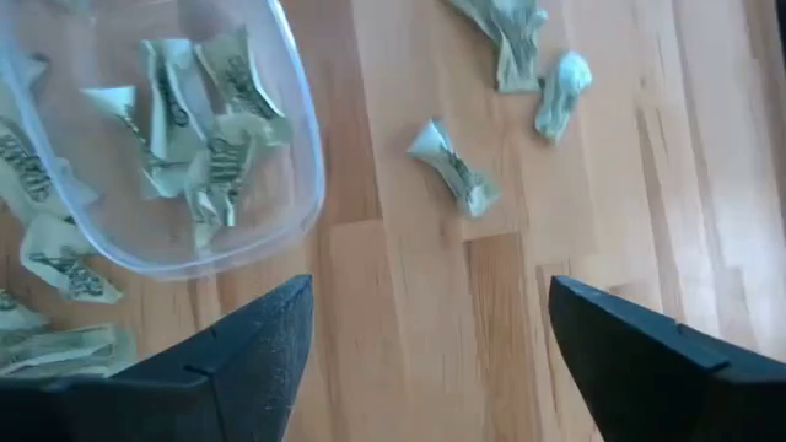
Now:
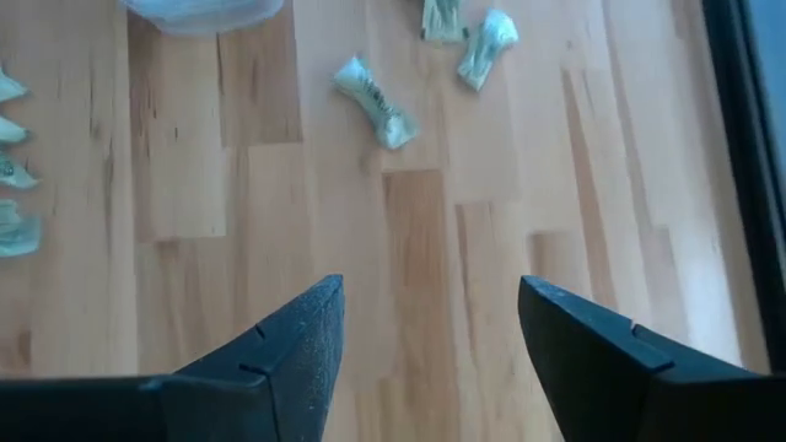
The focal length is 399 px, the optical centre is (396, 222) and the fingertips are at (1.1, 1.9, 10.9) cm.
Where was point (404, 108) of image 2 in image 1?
[482, 172]
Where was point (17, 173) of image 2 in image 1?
[106, 290]
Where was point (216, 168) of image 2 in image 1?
[298, 255]
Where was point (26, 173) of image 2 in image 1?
[113, 288]
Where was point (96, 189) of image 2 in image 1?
[182, 296]
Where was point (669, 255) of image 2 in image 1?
[742, 297]
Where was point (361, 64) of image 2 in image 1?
[439, 131]
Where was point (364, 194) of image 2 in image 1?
[446, 267]
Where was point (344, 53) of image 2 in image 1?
[419, 118]
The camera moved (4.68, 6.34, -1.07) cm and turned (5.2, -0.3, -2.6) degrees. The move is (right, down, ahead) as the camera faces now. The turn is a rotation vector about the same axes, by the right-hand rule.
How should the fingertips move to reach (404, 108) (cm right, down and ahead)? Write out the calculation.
Match in image 1: (482, 172)
Lens distortion: small
With the camera's turn undone = (482, 172) rotated by (-5.2, 0.3, 2.6) degrees = (485, 212)
Parallax in y = 212 - 108 = 104 px
Pixels from centre = 212 - 222 = -10 px
Depth = (focal length * move down - pixels from centre * move ahead) / parallax = (399 * 6.34 - (-10) * (-1.07)) / 104 = (2529.66 - 10.7) / 104 = 2518.96 / 104 = 24.2 cm
Right of the camera = (x - centre x) * depth / focal length = (404 - 396) * 24.2 / 399 = 0.5 cm
Down from the camera = (y - centre y) * depth / focal length = (108 - 222) * 24.2 / 399 = -6.9 cm
From the fingertips = (right, down, depth) - fingertips = (0.5, -6.9, 24.2) - (1.1, 1.9, 10.9) = (-0.6, -8.8, 13.3) cm
Between the fingers? no
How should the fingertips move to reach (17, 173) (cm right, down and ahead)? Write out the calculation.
Match in image 1: (106, 290)
Lens distortion: small
With the camera's turn undone = (106, 290) rotated by (-5.2, 0.3, 2.6) degrees = (100, 314)
Parallax in y = 314 - 173 = 141 px
Pixels from centre = 314 - 222 = 92 px
Depth = (focal length * move down - pixels from centre * move ahead) / parallax = (399 * 6.34 - 92 * (-1.07)) / 141 = (2529.66 - (-98.44)) / 141 = 2628.1 / 141 = 18.6 cm
Right of the camera: about -17.9 cm
Down from the camera: about -2.3 cm
From the fingertips = (right, down, depth) - fingertips = (-17.9, -2.3, 18.6) - (1.1, 1.9, 10.9) = (-19.0, -4.2, 7.7) cm
Between the fingers? no
